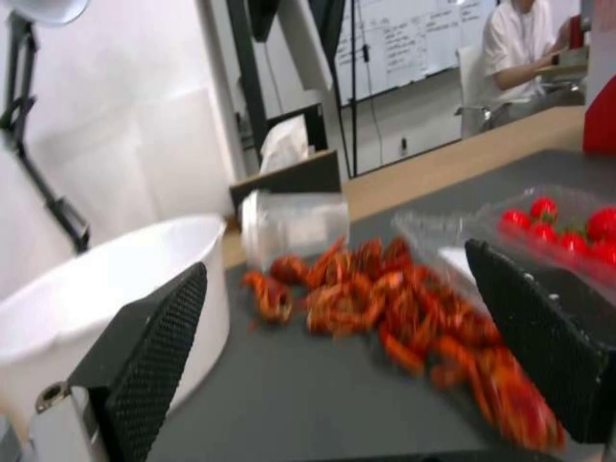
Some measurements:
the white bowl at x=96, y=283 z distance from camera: 379 millimeters
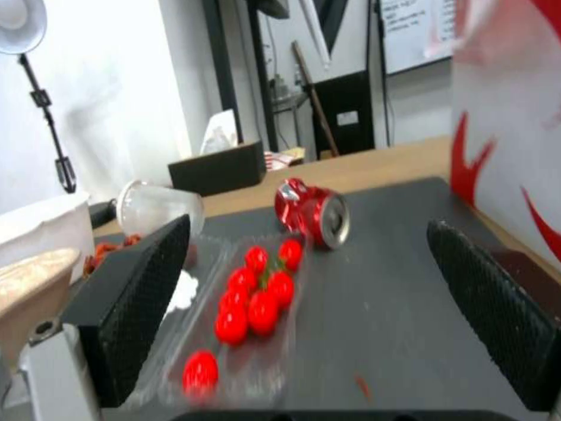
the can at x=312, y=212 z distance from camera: 370 millimeters
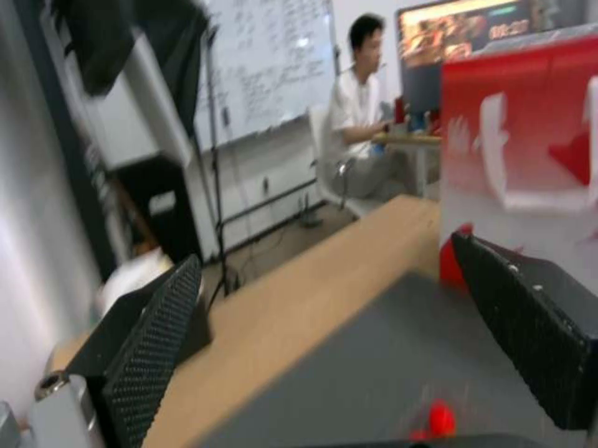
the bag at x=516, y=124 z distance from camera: 372 millimeters
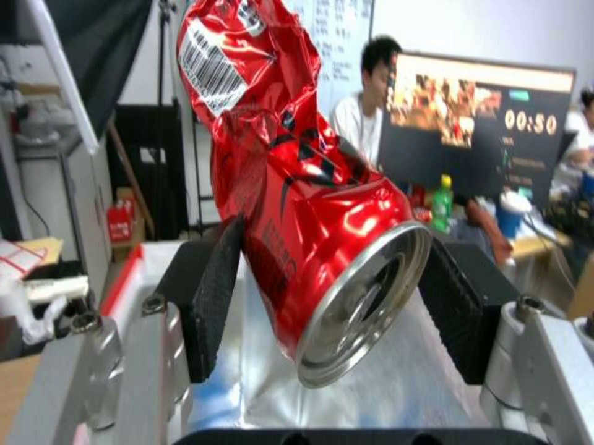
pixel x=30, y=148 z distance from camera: 1250 millimeters
